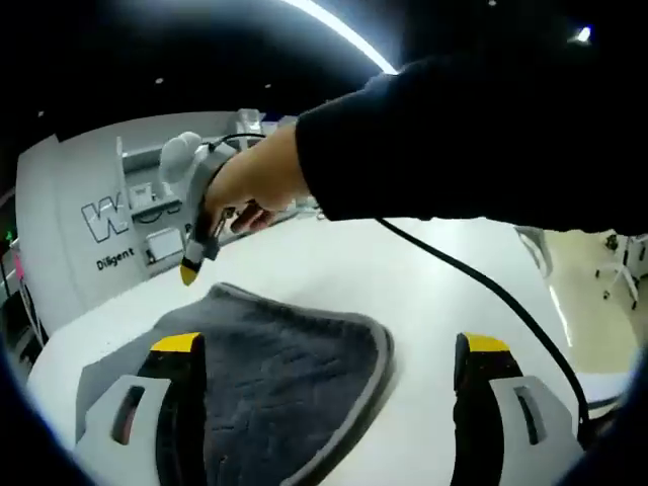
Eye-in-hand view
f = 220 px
can see the table	Y
towel pixel	(x=263, y=380)
